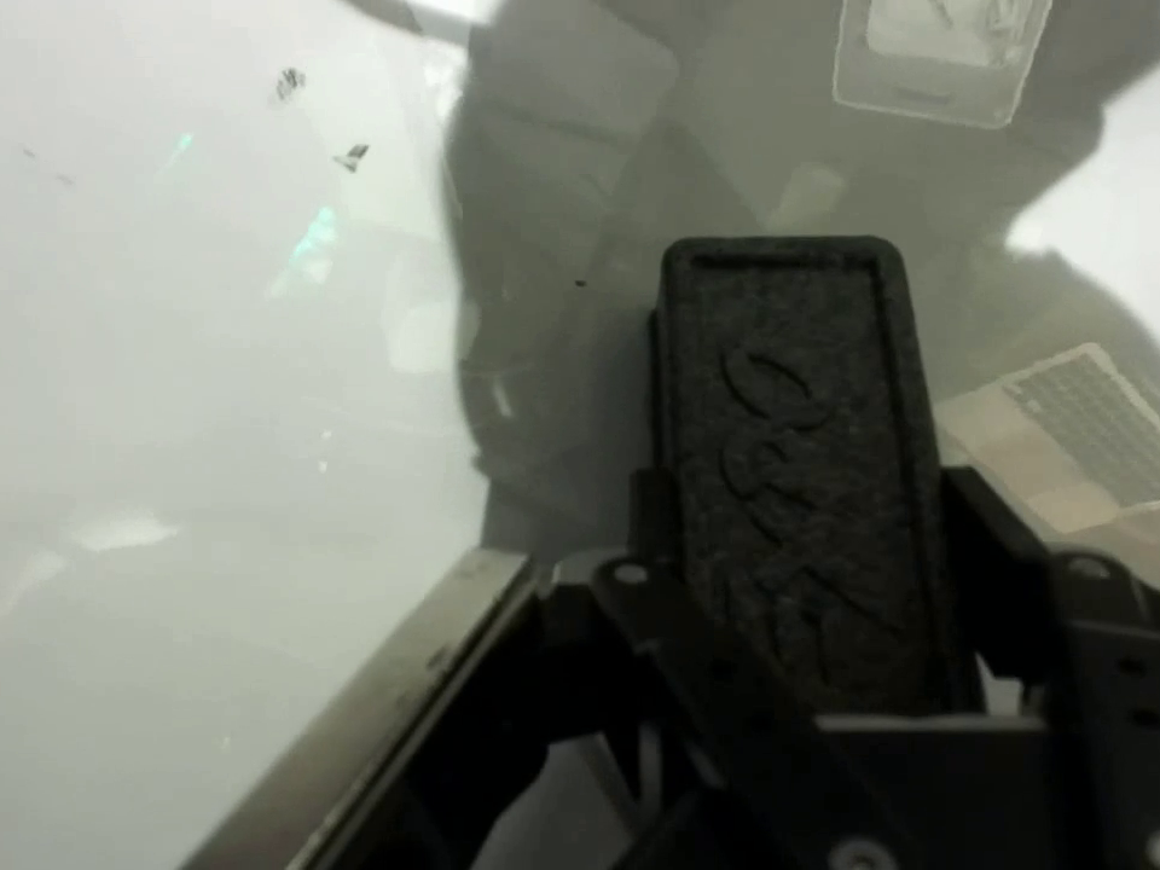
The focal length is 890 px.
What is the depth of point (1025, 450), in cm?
19.6
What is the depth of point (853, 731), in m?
0.10
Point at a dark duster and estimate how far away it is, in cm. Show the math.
Location: (788, 399)
Edge pixels: (677, 501), (936, 456)
Size in the image = sqrt((936 - 677)^2 + (501 - 456)^2) = 263 px
Physical size: about 4.6 cm
Distance = focal length * physical size / size in the image = 890 * 4.6 / 263 = 15.6 cm
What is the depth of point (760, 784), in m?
0.08
